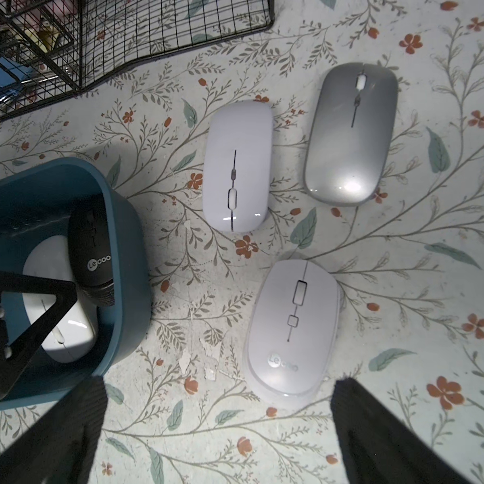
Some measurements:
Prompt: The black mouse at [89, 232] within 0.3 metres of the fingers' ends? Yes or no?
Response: yes

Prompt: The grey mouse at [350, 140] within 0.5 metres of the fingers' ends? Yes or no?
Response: yes

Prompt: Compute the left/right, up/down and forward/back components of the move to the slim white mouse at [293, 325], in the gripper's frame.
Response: right by 0.048 metres / down by 0.047 metres / forward by 0.081 metres

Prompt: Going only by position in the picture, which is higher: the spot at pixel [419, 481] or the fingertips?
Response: the fingertips

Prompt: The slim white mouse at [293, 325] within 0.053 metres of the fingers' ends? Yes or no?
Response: no

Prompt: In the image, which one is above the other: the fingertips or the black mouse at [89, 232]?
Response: the black mouse at [89, 232]

